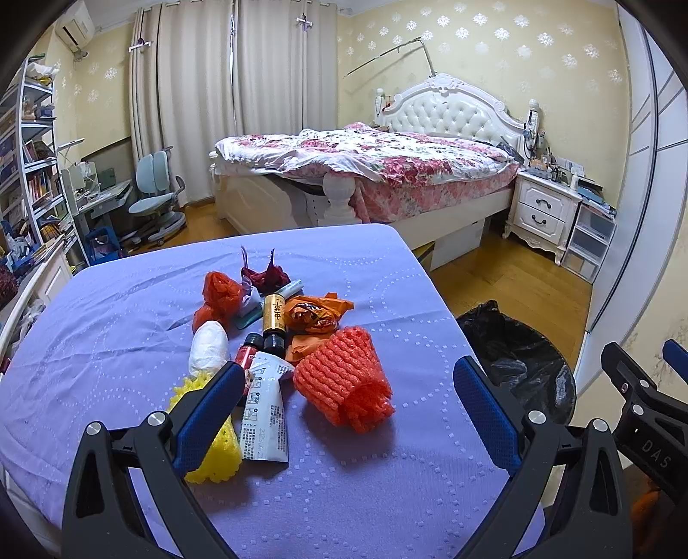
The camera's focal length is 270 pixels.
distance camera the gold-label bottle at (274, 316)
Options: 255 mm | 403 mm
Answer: 255 mm
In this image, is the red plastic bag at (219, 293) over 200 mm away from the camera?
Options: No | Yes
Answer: Yes
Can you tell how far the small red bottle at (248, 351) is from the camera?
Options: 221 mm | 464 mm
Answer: 221 mm
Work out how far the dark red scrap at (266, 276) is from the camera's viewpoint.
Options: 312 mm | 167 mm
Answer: 312 mm
